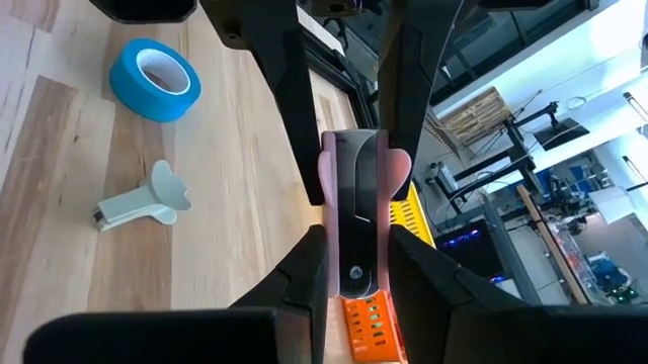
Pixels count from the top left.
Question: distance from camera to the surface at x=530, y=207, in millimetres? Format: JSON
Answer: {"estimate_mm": 2514}

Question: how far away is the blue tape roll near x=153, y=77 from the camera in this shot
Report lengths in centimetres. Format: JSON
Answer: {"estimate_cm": 25.8}

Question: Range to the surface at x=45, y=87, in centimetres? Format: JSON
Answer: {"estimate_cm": 20.5}

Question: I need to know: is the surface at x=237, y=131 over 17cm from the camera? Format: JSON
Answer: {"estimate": true}

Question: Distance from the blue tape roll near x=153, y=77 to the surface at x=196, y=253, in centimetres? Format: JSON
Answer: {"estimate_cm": 14.3}

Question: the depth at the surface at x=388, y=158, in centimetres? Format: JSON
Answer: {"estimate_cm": 9.9}

